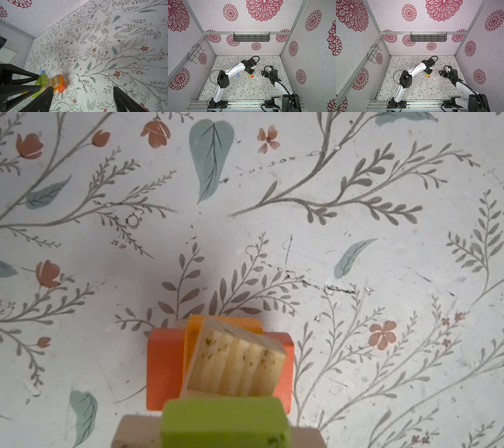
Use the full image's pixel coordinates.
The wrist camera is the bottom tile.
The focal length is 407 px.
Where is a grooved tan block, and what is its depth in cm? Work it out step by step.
Location: (235, 365)
Edges: (192, 355), (278, 382)
Size in the image = sqrt((278 - 192)**2 + (382 - 355)**2) = 90 px
Physical size ~ 3.0 cm
Distance from the camera = focal length * physical size / size in the image = 407 * 3.0 / 90 = 13.6 cm
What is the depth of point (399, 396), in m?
0.203
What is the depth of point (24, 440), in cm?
20.0
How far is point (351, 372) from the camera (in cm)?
20.0
